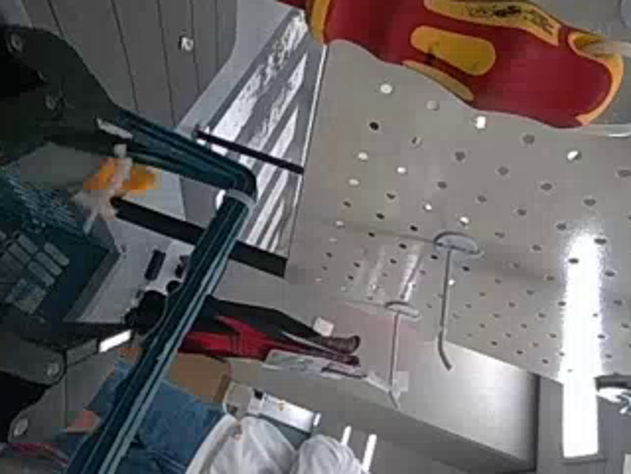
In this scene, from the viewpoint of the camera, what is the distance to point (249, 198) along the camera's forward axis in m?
0.211

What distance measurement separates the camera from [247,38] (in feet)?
8.054

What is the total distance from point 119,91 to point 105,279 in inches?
12.50

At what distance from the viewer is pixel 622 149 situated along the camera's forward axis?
9.15 inches

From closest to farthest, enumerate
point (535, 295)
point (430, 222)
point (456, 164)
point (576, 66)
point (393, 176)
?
point (576, 66)
point (456, 164)
point (393, 176)
point (430, 222)
point (535, 295)

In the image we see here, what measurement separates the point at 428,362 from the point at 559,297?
2.345 meters

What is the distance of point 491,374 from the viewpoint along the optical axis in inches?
103.53

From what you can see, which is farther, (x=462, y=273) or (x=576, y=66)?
(x=462, y=273)

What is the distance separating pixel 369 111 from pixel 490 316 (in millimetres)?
258

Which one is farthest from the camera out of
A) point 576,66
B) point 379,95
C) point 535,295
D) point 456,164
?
point 535,295

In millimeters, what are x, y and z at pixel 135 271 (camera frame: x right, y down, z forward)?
(-1036, 200, 2446)

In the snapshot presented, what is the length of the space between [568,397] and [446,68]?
285.5cm

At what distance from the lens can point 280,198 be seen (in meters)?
3.633

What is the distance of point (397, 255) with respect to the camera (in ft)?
1.269

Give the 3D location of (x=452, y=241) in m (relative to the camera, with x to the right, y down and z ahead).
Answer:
(0.109, 0.004, 0.342)

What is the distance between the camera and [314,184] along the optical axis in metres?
0.343

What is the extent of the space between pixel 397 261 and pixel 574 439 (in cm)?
253.5

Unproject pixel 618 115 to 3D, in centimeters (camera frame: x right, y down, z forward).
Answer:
(15.5, -6.2, 21.9)

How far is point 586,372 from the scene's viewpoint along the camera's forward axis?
0.450 m

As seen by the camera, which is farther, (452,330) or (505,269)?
(452,330)

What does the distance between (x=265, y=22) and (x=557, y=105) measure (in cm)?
277.4

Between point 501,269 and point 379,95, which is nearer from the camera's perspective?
point 379,95

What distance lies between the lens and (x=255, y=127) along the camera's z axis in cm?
308.7
